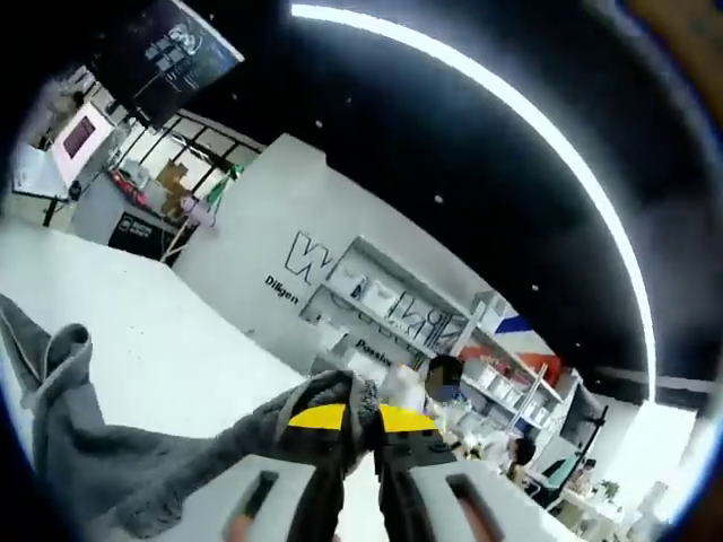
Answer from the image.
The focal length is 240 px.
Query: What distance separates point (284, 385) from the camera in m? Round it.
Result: 0.8 m.
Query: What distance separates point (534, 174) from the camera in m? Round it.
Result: 1.4 m.
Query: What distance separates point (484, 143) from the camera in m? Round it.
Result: 1.5 m.
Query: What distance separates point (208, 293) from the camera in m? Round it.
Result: 2.4 m.
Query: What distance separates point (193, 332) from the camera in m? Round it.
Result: 0.6 m.
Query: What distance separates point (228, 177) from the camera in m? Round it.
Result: 2.1 m.
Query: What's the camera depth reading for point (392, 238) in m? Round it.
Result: 2.9 m.
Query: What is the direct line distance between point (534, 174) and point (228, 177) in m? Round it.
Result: 3.0 m.
